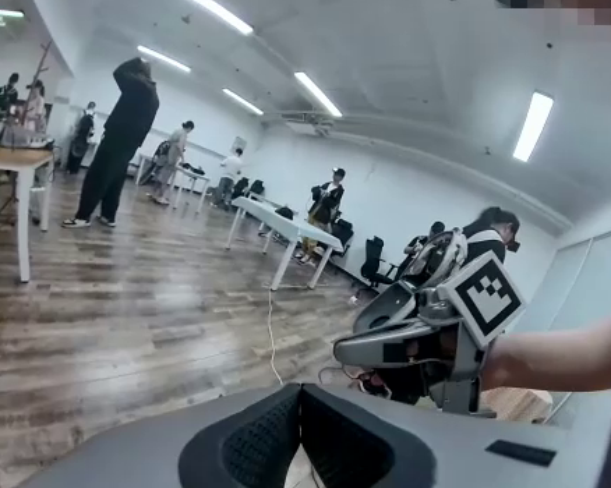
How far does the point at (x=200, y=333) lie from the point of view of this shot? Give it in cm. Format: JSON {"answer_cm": 117.9}
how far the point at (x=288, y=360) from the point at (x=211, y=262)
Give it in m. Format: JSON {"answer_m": 1.508}
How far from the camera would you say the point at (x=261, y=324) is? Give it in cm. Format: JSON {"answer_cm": 159.4}
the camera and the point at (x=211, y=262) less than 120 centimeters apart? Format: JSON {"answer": false}
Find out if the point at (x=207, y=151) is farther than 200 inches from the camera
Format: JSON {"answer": true}
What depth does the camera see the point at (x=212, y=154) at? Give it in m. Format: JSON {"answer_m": 6.454}
